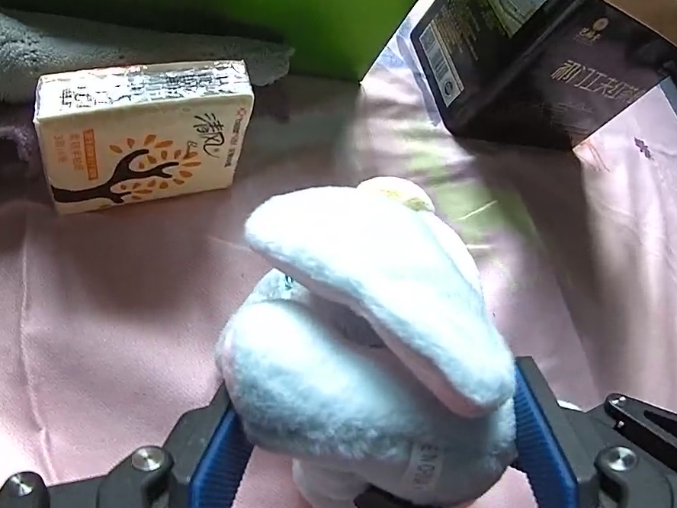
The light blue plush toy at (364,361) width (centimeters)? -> Approximately 6.0cm.
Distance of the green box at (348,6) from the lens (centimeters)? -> 19.2cm.
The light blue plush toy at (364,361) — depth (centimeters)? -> About 10.0cm.
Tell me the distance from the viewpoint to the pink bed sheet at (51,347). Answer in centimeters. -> Looks like 12.5cm.
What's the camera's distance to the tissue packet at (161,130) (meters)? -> 0.134m or so.
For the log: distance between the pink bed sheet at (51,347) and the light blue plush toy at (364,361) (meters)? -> About 0.112m.
